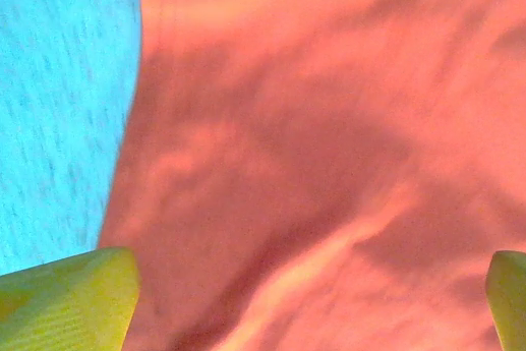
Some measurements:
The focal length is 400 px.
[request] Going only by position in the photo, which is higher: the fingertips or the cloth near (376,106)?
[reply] the cloth near (376,106)
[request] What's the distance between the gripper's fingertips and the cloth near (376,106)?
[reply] 138 millimeters
